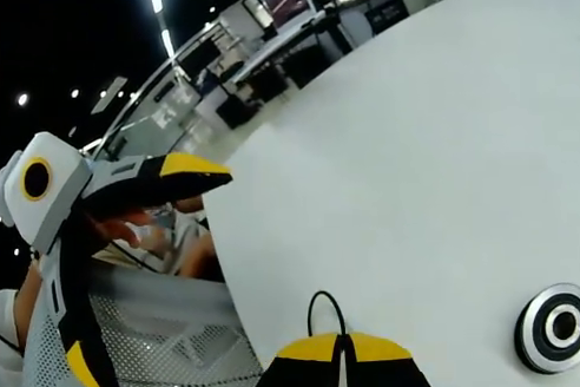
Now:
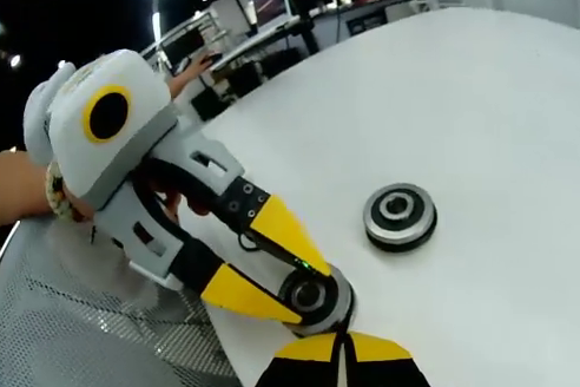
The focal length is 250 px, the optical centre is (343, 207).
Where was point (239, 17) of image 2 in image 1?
[251, 22]
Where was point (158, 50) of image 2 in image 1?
[174, 65]
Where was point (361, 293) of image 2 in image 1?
out of view
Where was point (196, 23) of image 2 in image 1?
[208, 34]
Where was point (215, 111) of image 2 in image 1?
[242, 119]
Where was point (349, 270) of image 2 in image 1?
out of view
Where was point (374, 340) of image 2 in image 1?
on the gripper
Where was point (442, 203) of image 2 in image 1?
out of view
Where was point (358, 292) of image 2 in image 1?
out of view
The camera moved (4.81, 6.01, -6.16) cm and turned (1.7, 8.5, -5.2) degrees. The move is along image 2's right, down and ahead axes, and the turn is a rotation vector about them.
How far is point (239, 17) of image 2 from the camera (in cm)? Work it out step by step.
In image 1: (251, 22)
Lens distortion: too large to triangulate
Depth ≈ 285.4 cm
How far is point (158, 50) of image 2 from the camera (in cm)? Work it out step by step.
In image 1: (174, 65)
Lens distortion: too large to triangulate
Depth ≈ 250.4 cm
